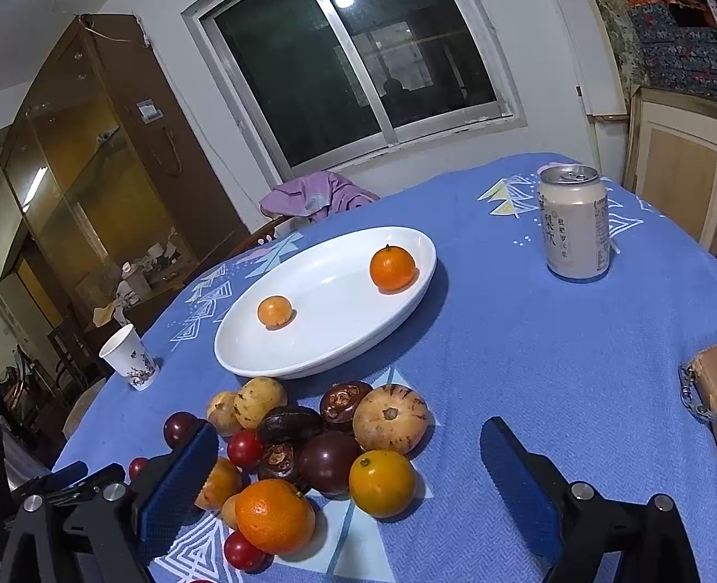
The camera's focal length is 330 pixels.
Query: Tell me if pixel (363, 372) is farther away than pixel (590, 460).
Result: Yes.
Query: Looking at this photo, is pixel (80, 426) farther from the camera than pixel (278, 372)?
Result: Yes.
Query: How much distance lies between pixel (80, 426) and pixel (278, 372), point to point in cm?
Result: 46.1
Query: Determine the distance from pixel (198, 75) to pixel (408, 306). In cm, please.
Result: 160.9
